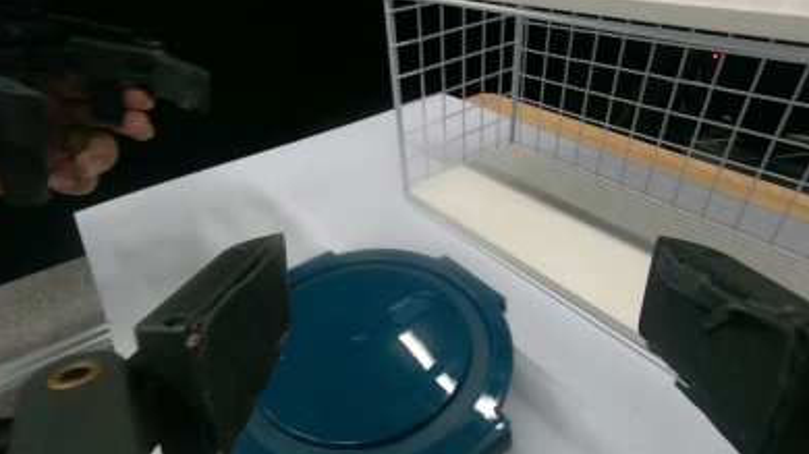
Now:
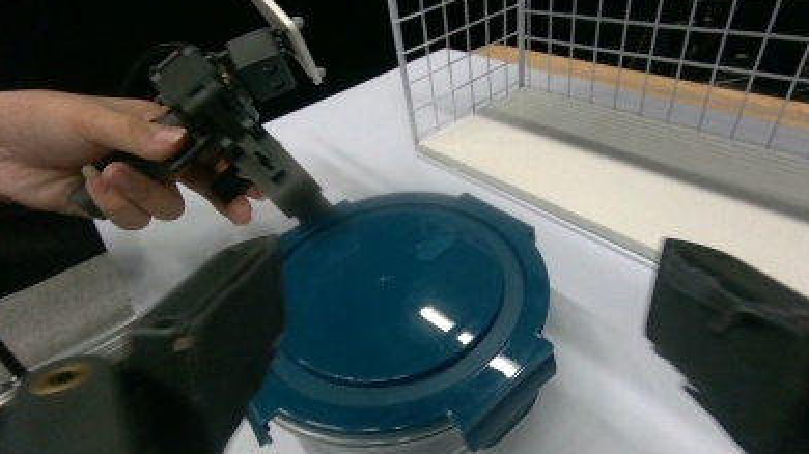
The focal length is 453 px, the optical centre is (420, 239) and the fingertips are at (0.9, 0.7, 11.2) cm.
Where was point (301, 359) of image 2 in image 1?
[272, 415]
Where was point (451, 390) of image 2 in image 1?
out of view
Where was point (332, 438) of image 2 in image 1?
out of view
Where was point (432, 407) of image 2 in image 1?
out of view
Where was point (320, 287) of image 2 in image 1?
[296, 340]
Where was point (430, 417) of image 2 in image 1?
out of view
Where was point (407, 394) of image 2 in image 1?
out of view
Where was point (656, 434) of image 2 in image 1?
out of view
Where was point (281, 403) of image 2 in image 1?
out of view
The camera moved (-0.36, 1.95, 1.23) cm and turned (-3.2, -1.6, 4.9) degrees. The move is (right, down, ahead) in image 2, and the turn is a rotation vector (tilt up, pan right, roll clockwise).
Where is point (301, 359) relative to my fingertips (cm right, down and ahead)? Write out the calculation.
Match in image 1: (272, 415)
Lens distortion: small
With the camera's turn undone = (272, 415) rotated by (3.2, 1.6, -4.9) degrees = (303, 396)
Disparity in y = 396 - 359 = 37 px
Pixels from centre = 396 - 239 = 157 px
Depth = (focal length * move down - pixels from centre * move ahead) / disparity = (453 * 1.95 - 157 * 1.23) / 37 = (883.35 - 193.11) / 37 = 690.24 / 37 = 18.7 cm
Right of the camera = (x - centre x) * depth / focal length = (301 - 420) * 18.7 / 453 = -4.9 cm
Down from the camera = (y - centre y) * depth / focal length = (359 - 239) * 18.7 / 453 = 5.0 cm
Offset = (right, down, depth) - fingertips = (-4.9, 5.0, 18.7) - (0.9, 0.7, 11.2) = (-5.8, 4.3, 7.5) cm
Between the fingers? no
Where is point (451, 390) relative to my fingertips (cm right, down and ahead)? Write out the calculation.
Match in image 1: out of view, so can't triangulate
Depth ≈ 16.4 cm
Right of the camera = (x - centre x) * depth / focal length = (451 - 420) * 16.4 / 453 = 1.1 cm
Down from the camera = (y - centre y) * depth / focal length = (390 - 239) * 16.4 / 453 = 5.5 cm
Offset = (right, down, depth) - fingertips = (1.1, 5.5, 16.4) - (0.9, 0.7, 11.2) = (0.2, 4.8, 5.2) cm
Between the fingers? no
